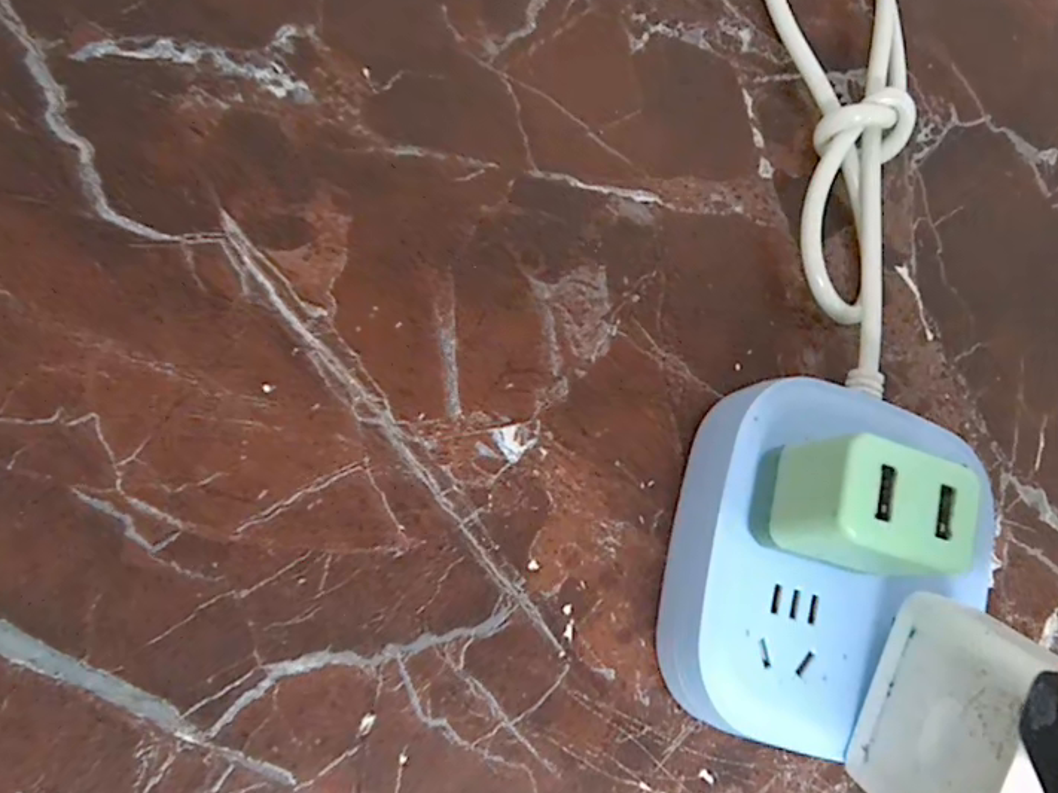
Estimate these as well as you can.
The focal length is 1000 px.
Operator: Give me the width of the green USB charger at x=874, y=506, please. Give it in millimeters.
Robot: 31 millimeters
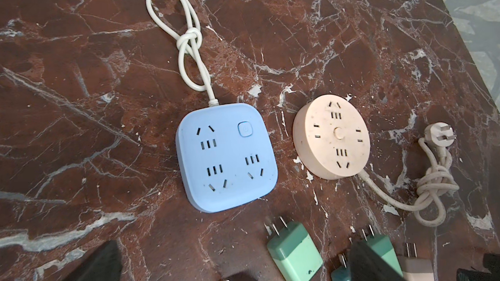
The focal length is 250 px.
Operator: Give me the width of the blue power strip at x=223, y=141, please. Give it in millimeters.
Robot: 100 millimeters
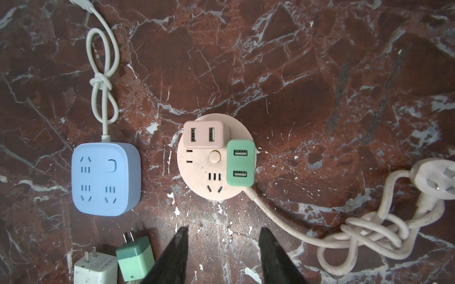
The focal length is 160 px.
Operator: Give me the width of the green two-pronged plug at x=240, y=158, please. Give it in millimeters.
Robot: 26 millimeters
